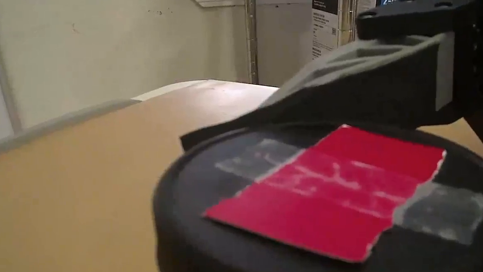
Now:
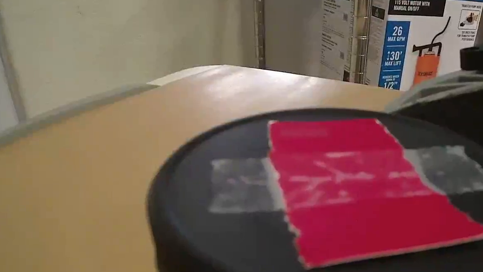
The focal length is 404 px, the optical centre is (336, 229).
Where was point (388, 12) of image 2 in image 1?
hidden
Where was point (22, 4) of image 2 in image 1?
[18, 22]
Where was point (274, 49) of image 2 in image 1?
[266, 64]
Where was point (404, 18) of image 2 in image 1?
hidden
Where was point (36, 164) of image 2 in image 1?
[14, 177]
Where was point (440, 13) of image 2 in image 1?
hidden
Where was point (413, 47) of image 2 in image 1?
hidden
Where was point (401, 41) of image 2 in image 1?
hidden
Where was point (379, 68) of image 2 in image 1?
hidden
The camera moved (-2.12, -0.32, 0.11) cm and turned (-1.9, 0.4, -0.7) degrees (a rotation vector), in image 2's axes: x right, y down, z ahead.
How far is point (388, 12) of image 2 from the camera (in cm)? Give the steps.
In image 1: hidden, so can't triangulate
Estimated depth ≈ 59.7 cm
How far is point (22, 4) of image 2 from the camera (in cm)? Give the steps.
In image 1: (18, 22)
Lens distortion: too large to triangulate
Estimated depth ≈ 69.0 cm
